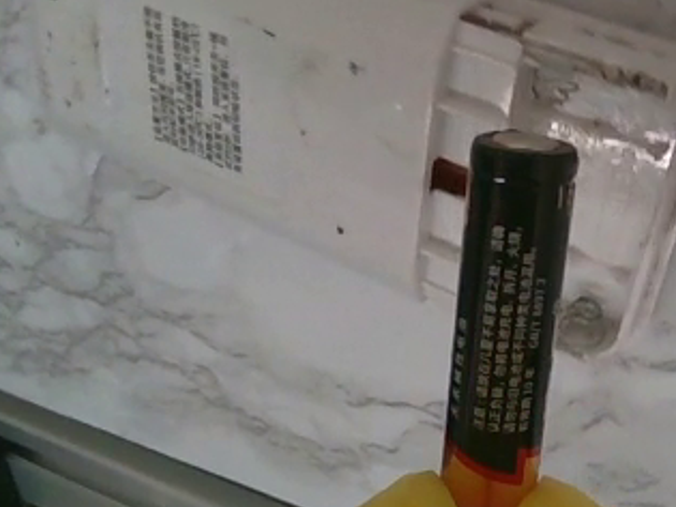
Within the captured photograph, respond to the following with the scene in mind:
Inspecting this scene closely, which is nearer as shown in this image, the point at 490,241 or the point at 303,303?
the point at 490,241

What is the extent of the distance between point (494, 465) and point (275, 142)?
0.248 ft

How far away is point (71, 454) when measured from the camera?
11.18 inches

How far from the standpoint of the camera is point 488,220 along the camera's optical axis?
7.5 cm

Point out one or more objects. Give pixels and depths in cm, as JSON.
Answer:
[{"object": "white remote", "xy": [282, 117], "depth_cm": 13.9}, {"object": "dark battery", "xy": [507, 286], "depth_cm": 7.6}]

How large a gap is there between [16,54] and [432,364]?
118mm

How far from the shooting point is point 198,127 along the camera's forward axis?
15.1 centimetres

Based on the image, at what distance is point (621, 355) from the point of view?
14.3 cm

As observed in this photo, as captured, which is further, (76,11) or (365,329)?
(365,329)

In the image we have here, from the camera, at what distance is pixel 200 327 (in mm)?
211

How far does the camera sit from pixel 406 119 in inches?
4.90

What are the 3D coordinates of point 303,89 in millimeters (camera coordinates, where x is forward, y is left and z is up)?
(133, 5, 26)

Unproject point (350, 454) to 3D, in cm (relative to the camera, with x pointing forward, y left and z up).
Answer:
(20.0, -0.4, -4.6)

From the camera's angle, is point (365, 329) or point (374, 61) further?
point (365, 329)

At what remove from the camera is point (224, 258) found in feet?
0.634

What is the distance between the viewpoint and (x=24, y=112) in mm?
211

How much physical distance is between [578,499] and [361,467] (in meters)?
0.120

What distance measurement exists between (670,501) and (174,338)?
0.124m
